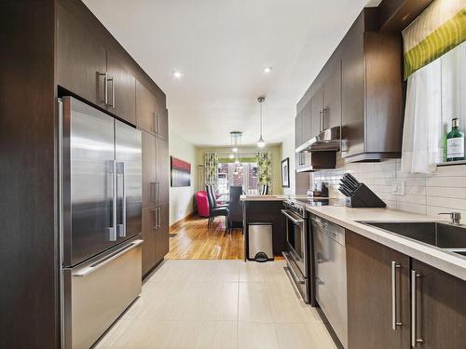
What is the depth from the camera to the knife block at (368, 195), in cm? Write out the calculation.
Edges: (345, 203), (385, 203)
Actual span across the line of sight ≈ 35.8 cm
Span in pixels = 385 - 345 = 40 px
Focal length ≈ 230 px
Depth = focal length · actual span / span in pixels = 230 · 35.8 / 40 = 205.8 cm
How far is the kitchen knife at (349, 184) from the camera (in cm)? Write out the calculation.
Edges: (339, 183), (357, 187)
Actual span across the line of sight ≈ 18.1 cm
Span in pixels = √((357 - 339)² + (187 - 183)²) = 18 px
Depth = focal length · actual span / span in pixels = 230 · 18.1 / 18 = 231.3 cm
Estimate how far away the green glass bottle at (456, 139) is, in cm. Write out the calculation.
Edges: (455, 117), (455, 161)
Actual span across the line of sight ≈ 25.0 cm
Span in pixels = 161 - 117 = 44 px
Depth = focal length · actual span / span in pixels = 230 · 25.0 / 44 = 130.7 cm
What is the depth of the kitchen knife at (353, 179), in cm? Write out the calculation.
Edges: (344, 173), (357, 186)
Actual span across the line of sight ≈ 17.4 cm
Span in pixels = √((357 - 344)² + (186 - 173)²) = 18 px
Depth = focal length · actual span / span in pixels = 230 · 17.4 / 18 = 222.3 cm
